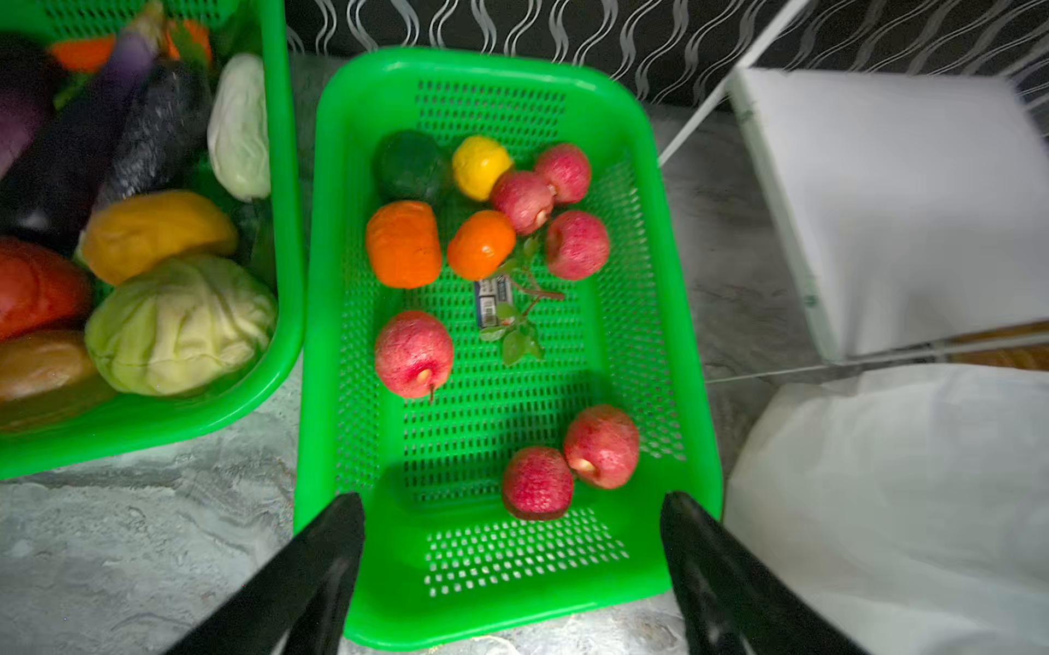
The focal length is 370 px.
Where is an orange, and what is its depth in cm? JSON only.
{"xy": [482, 244], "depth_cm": 29.8}
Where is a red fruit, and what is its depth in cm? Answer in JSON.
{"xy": [602, 442], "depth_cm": 27.7}
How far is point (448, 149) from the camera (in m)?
0.354
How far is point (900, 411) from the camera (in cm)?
20.5
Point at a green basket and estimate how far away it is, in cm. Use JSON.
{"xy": [464, 571], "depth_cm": 23.3}
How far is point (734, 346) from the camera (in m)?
0.393
